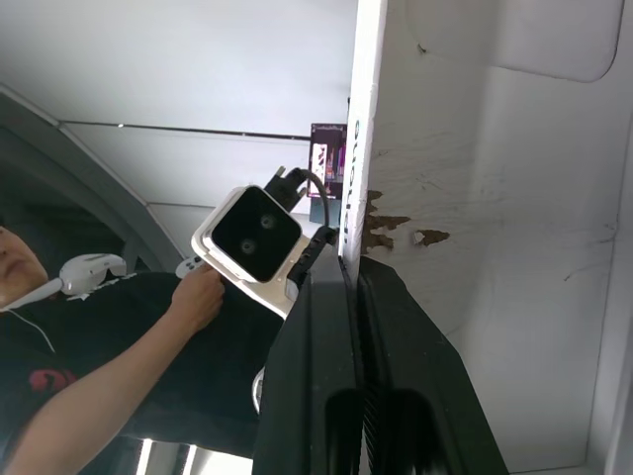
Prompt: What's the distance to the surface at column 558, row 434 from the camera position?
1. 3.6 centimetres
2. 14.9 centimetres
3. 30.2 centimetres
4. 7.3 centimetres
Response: 2. 14.9 centimetres

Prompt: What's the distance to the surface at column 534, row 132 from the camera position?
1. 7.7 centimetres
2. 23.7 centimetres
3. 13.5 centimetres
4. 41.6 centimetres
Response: 3. 13.5 centimetres

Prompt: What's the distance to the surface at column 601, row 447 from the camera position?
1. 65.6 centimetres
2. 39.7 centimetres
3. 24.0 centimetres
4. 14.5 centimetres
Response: 4. 14.5 centimetres

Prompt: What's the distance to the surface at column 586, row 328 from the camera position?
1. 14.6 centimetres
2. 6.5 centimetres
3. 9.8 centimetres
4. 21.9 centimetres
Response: 1. 14.6 centimetres

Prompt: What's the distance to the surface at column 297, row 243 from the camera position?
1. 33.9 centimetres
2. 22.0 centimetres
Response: 2. 22.0 centimetres

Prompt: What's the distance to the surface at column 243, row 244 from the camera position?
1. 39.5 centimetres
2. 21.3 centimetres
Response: 2. 21.3 centimetres

